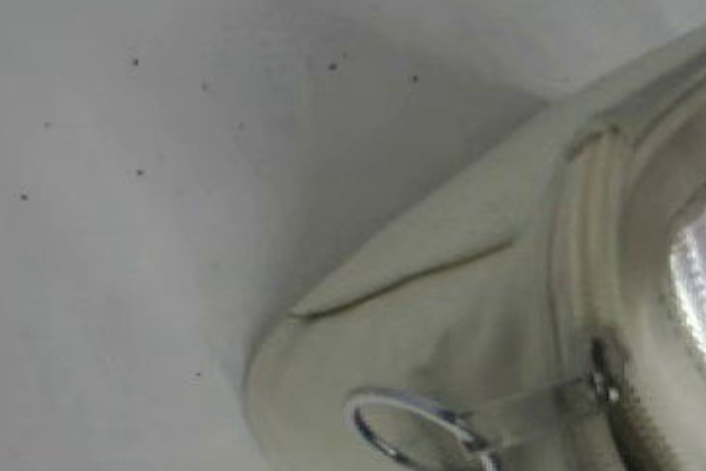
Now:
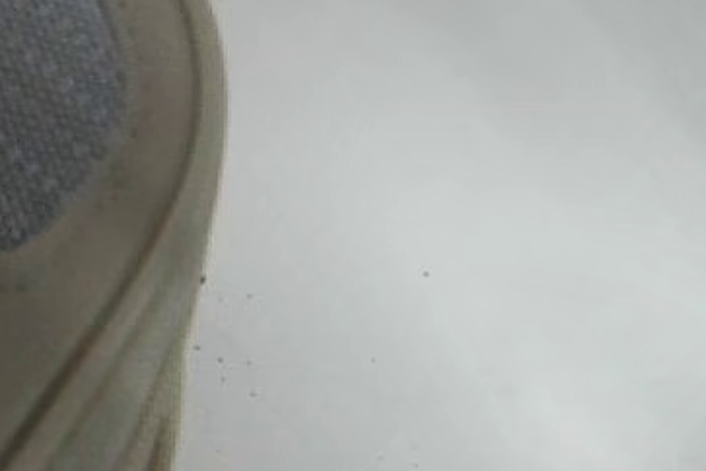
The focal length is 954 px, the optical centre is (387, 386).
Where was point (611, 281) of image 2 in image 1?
out of view
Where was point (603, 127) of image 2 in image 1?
out of view
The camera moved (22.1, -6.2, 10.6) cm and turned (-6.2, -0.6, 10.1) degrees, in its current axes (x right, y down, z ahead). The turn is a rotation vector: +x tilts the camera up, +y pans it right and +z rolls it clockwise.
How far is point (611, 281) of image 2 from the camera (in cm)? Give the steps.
Same point in image 1: out of view, so can't triangulate
Depth ~ 36.1 cm
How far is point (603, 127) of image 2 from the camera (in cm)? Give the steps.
Same point in image 1: out of view, so can't triangulate
Depth ~ 36.9 cm
